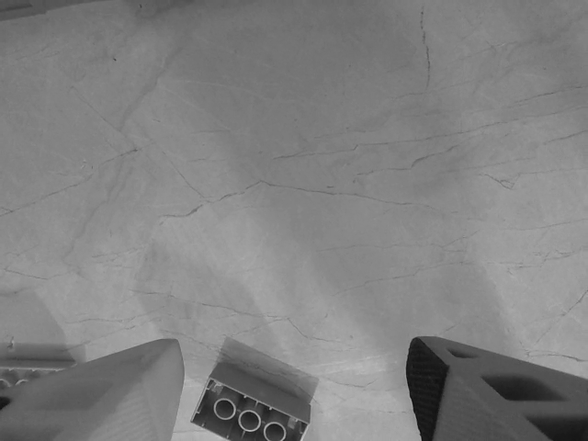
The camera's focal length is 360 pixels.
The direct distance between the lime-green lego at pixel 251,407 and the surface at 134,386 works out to 16.3cm.
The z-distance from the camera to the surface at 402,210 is 21.4cm.
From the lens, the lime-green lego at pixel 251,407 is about 21.0cm away.
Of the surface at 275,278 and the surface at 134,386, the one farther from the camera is the surface at 275,278.
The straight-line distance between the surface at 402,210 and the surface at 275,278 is 8.7cm.
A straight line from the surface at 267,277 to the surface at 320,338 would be 5.0cm long.
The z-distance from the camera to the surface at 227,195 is 22.4cm.
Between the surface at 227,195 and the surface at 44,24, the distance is 16.1cm.
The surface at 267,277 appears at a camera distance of 22.4cm.
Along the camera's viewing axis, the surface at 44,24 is 22.8cm out.
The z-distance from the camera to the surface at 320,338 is 22.3cm.
